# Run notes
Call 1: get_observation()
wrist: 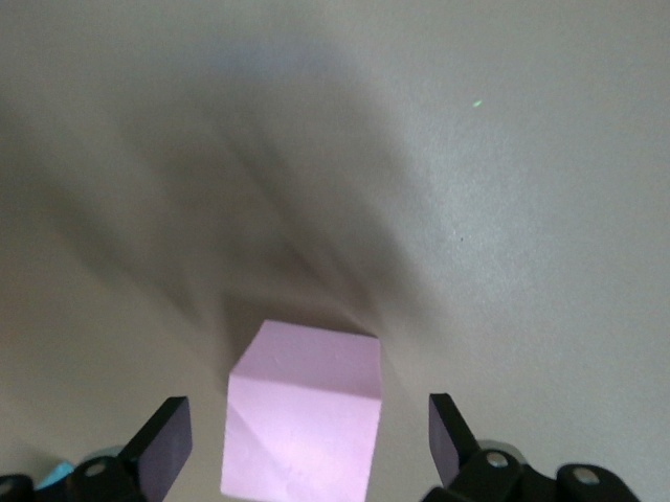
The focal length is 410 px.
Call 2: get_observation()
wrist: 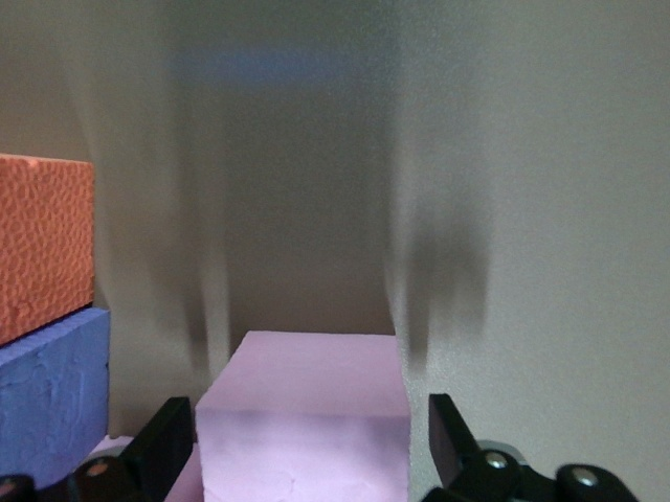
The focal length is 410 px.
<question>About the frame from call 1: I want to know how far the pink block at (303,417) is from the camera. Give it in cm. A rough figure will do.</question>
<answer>16 centimetres from the camera.</answer>
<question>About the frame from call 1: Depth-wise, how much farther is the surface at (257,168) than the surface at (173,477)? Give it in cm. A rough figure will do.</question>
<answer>7 centimetres, approximately.</answer>
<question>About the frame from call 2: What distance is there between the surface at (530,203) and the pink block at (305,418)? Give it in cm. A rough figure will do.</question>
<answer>Roughly 12 centimetres.</answer>
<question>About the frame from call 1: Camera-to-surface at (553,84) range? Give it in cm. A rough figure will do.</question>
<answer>Looks like 18 centimetres.</answer>
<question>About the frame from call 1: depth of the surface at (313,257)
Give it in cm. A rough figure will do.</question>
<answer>It's 21 centimetres away.</answer>
